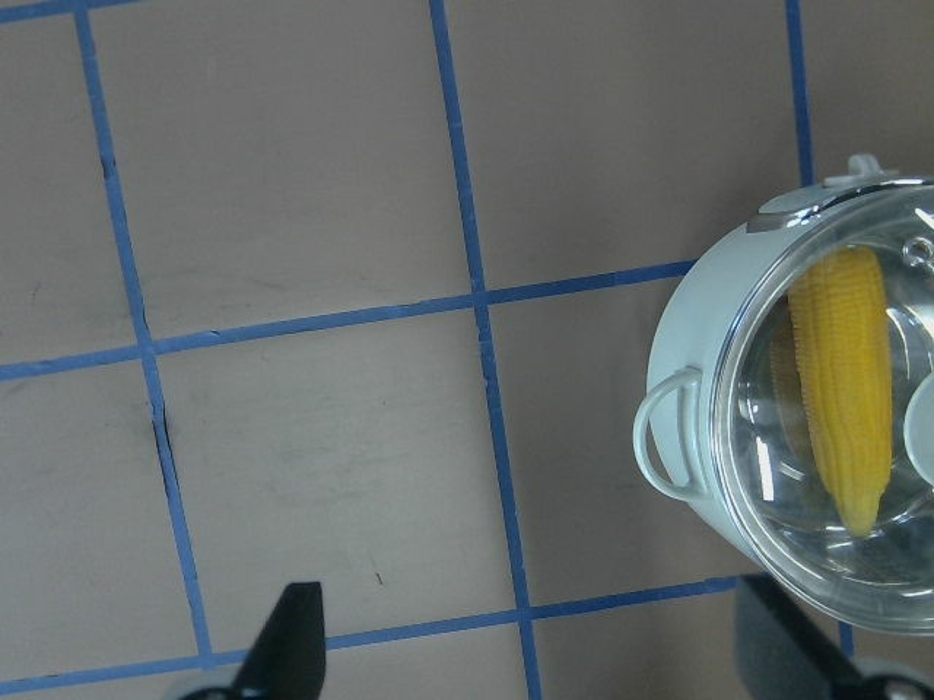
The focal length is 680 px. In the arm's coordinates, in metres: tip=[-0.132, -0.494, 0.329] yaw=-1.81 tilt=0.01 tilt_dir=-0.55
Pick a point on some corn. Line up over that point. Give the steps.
Corn: pixel (848, 381)
Spot straight below the gripper: (486, 389)
Error right in the picture ≈ 0.210 m
Error up in the picture ≈ 0.015 m
Picture right, in the arm's axes = (cos(yaw), sin(yaw)) = (cos(-1.81), sin(-1.81)) = (-0.237, -0.972)
Picture up, in the arm's axes = (-sin(yaw), cos(yaw)) = (0.972, -0.237)
Move = error right × picture right + error up × picture up = 0.210 × (-0.237, -0.972) + 0.015 × (0.972, -0.237) = (-0.035, -0.208) m
Target = tip + move = (-0.132, -0.494) + (-0.035, -0.208) = (-0.167, -0.702) m
Length of the move = √((-0.035)² + (-0.208)²) = 0.211 m
Lined up already (within 0.02 m)? 0.211 ≥ 0.02, so no
